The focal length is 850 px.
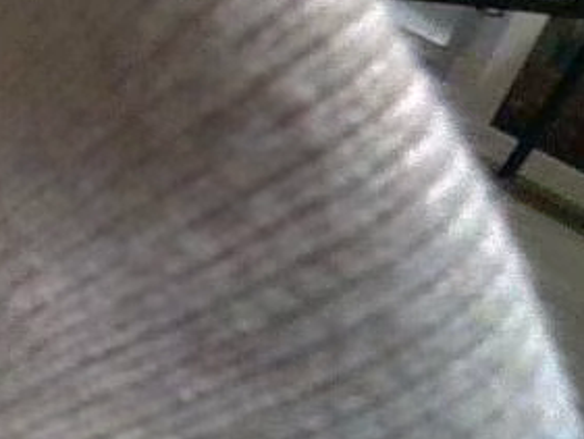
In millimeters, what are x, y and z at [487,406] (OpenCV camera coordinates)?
(18, 17, 81)

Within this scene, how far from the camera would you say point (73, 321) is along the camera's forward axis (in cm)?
9.0

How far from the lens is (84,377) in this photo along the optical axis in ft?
0.296

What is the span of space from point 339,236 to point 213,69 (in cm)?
1.9

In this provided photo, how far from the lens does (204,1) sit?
74 mm

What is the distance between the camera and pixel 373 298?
7.8 centimetres

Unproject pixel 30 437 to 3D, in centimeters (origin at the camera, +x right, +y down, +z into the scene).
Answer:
(-2.9, 2.5, 9.3)

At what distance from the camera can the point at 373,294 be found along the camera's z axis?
0.257 ft

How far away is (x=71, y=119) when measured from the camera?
0.281ft

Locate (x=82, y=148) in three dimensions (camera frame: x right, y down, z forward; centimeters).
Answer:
(-2.2, -0.7, 8.6)

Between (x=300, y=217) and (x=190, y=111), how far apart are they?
1.4 cm

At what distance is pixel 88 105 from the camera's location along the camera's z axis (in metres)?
0.084

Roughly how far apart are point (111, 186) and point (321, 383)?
1.13 inches

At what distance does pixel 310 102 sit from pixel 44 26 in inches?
1.16

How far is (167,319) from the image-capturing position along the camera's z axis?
86 mm

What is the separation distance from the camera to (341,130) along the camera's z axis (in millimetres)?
76
